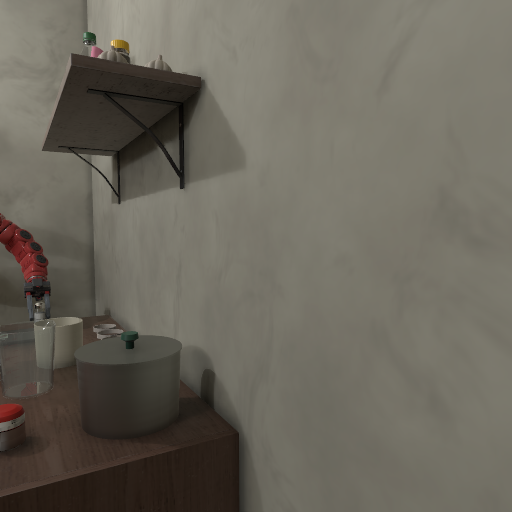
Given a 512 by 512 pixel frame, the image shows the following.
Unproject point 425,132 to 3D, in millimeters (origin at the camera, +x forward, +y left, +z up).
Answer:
(394, -157, 115)

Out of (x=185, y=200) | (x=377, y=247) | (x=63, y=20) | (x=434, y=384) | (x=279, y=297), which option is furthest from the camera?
(x=63, y=20)

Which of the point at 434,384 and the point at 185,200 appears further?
the point at 185,200

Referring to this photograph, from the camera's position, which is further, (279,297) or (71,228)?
(71,228)

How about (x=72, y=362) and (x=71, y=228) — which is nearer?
(x=72, y=362)

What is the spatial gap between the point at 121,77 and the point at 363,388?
2.211ft

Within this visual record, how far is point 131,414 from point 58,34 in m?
1.914

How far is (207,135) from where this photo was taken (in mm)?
831

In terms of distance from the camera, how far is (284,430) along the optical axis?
0.624 m

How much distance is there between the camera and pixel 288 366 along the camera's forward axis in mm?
609

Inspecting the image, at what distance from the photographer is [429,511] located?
0.405m

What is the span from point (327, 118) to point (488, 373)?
32.9cm

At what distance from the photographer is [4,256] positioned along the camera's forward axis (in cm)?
189.6

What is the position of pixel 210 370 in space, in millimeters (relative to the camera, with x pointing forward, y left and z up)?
(860, 92, -232)

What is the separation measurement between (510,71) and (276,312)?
0.415 meters

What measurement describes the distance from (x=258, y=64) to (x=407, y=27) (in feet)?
0.960

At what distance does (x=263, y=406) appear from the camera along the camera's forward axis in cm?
67.6

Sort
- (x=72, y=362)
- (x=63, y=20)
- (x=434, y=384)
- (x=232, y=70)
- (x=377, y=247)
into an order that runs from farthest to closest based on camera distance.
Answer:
(x=63, y=20) > (x=72, y=362) > (x=232, y=70) > (x=377, y=247) > (x=434, y=384)

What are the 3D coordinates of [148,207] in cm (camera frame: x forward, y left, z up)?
(121.4, 30.8, 13.9)

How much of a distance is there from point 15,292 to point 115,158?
0.850 m

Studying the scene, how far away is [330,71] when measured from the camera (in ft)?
1.664

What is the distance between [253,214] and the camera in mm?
683

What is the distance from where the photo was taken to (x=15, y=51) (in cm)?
187.5
